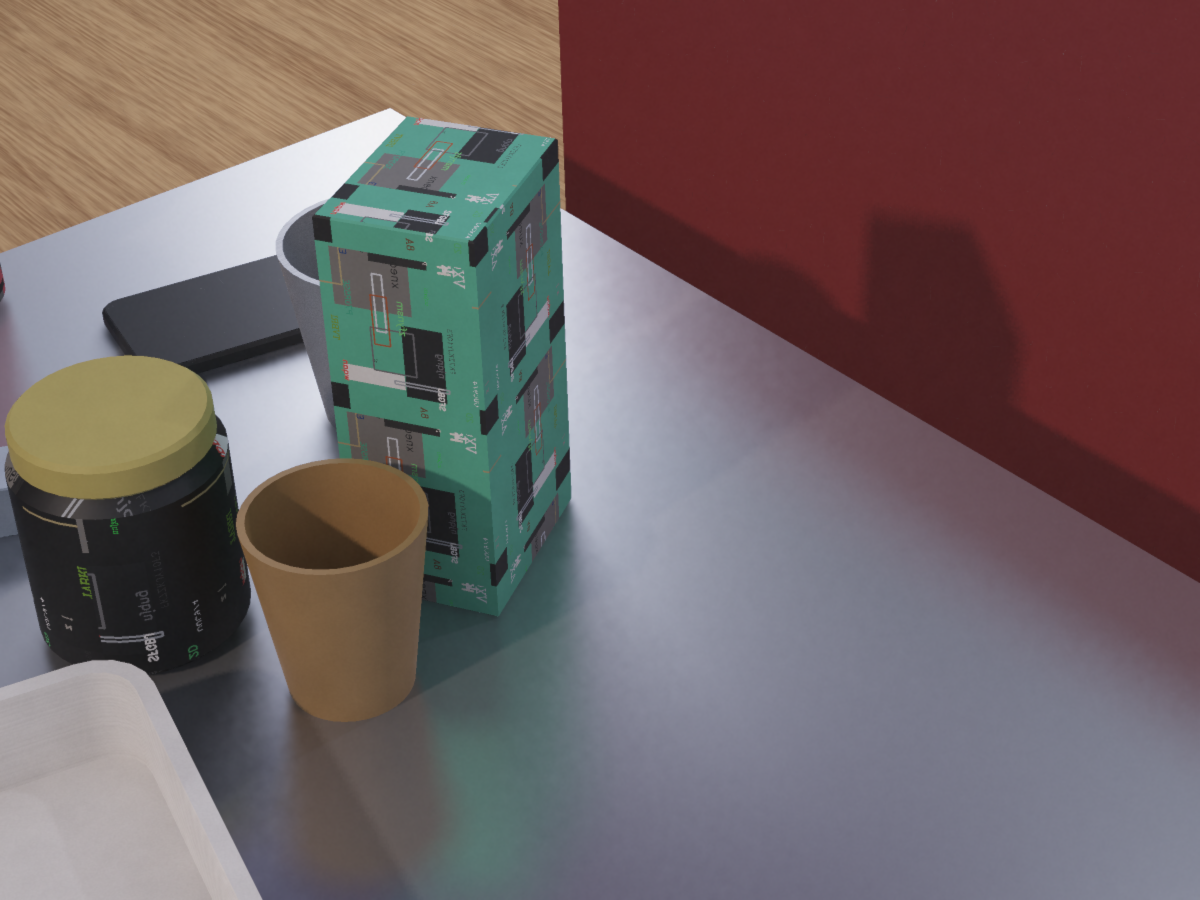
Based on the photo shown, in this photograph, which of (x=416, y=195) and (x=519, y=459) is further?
(x=519, y=459)

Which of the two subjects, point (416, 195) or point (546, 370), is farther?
point (546, 370)

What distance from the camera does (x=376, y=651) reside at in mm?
788

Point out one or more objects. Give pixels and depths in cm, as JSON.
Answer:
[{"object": "cup", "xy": [346, 611], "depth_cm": 76.8}]

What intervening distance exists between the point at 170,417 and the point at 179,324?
9.30 inches

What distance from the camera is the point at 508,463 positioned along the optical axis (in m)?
0.834

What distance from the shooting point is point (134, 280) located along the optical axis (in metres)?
1.076

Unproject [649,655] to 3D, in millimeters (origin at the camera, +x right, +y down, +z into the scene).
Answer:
(19, 80, 836)

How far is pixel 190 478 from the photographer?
795 mm

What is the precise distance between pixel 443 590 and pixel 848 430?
0.209m

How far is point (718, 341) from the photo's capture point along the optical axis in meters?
1.018

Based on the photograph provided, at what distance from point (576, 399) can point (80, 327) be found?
25.1 centimetres

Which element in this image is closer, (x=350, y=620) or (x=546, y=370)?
(x=350, y=620)

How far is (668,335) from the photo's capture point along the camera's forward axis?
102.3 cm

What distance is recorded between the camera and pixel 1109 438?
3.493ft

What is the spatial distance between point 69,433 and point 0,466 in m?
0.129

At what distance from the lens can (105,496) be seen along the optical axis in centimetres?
78.0

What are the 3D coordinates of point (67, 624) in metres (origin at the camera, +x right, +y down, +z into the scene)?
(-0.203, 0.066, 0.817)
